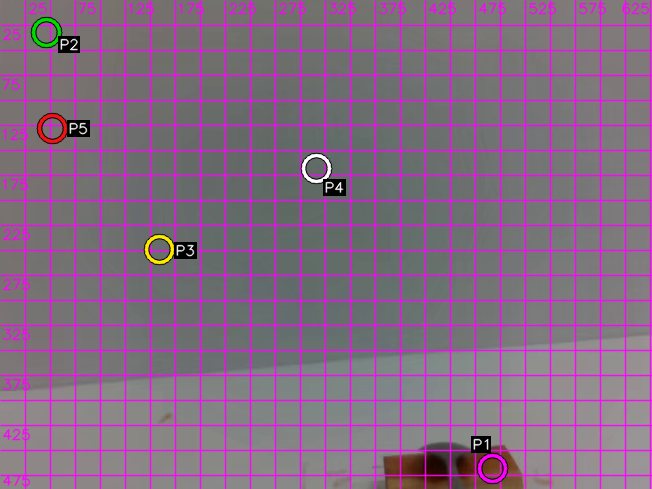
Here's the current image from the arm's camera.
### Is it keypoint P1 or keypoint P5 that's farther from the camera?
keypoint P5

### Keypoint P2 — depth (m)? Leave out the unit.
0.430

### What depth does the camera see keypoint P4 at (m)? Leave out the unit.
0.464

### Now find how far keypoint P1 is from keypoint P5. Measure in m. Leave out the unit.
0.369

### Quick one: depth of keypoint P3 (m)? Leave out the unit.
0.477

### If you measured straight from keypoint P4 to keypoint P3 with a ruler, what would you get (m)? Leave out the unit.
0.136

